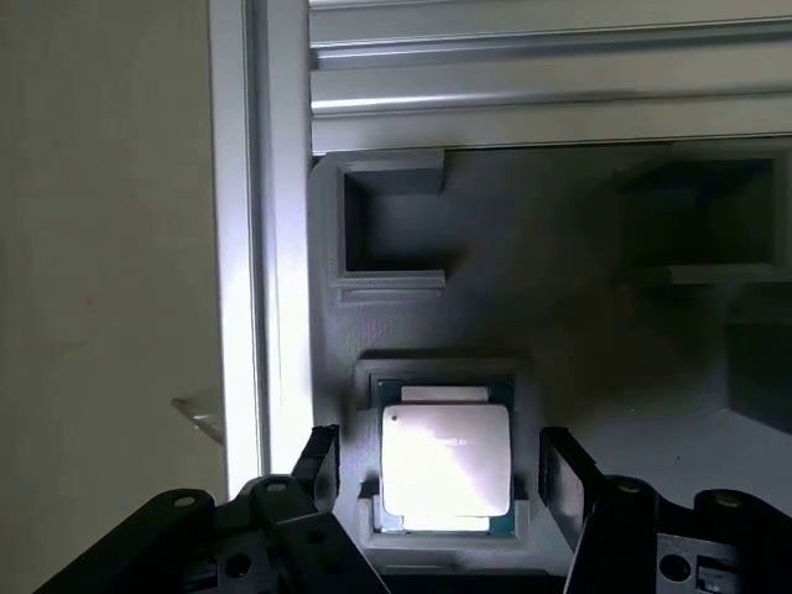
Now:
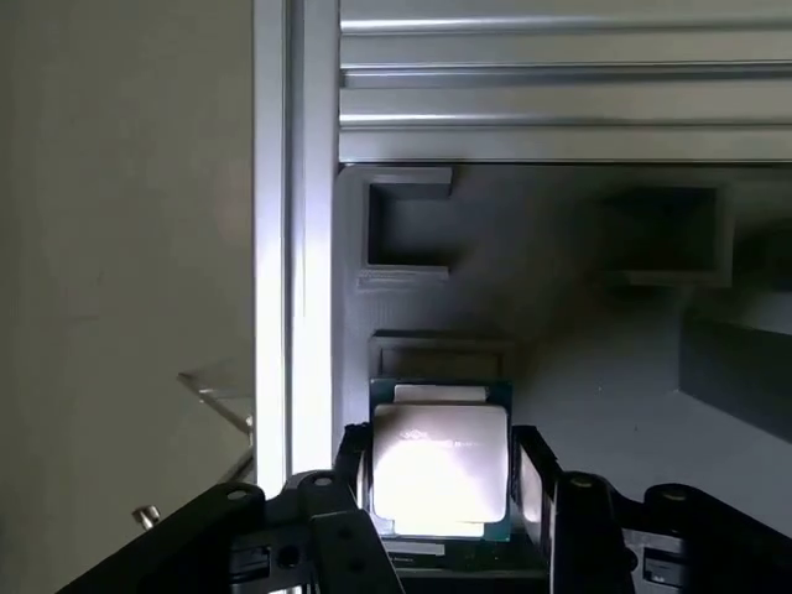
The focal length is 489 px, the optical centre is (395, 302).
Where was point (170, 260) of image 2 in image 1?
[160, 282]
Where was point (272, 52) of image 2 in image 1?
[232, 32]
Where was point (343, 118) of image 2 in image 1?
[315, 104]
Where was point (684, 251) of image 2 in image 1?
[728, 242]
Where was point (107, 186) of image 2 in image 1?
[94, 208]
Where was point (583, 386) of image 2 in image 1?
[612, 408]
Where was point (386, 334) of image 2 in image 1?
[375, 356]
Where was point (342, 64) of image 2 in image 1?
[312, 43]
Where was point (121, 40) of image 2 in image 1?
[106, 60]
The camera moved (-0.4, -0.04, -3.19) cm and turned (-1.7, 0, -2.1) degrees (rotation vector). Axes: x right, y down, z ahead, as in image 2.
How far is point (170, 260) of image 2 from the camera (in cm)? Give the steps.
In image 1: (160, 282)
Lens distortion: small
With the camera's turn undone = (160, 282) rotated by (1.7, 0, 2.1) degrees = (161, 259)
Parallax in x = 161 - 170 = -9 px, too small to triangulate
Depth by eye ≈ 106.4 cm
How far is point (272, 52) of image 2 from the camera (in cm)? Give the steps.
In image 1: (232, 32)
Lens distortion: small
With the camera's turn undone = (232, 32) rotated by (1.7, 0, 2.1) degrees = (240, 7)
Parallax in y = 7 - 52 = -45 px
Pixels from centre = 7 - 302 = -295 px
Depth = (focal length * move down - pixels from centre * move ahead) / parallax = (489 * (-0.04) - (-295) * (-3.19)) / (-45) = (-19.56 - 941.05) / (-45) = -960.61 / (-45) = 21.3 cm
